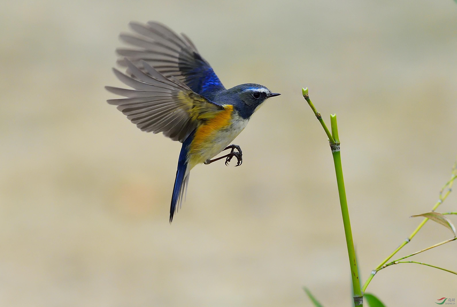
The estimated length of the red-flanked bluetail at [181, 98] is 12.6 centimetres.
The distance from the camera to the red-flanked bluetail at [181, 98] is 48.9 centimetres.
